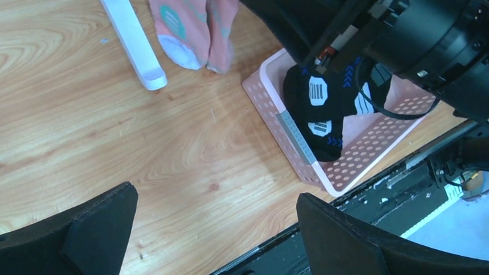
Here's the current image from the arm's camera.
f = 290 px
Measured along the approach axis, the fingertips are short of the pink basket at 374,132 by 25.9 cm.
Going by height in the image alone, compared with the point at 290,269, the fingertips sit higher.
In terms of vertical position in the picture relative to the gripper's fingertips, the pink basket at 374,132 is further up.
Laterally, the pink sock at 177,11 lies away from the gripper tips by 4.6 cm to the left.
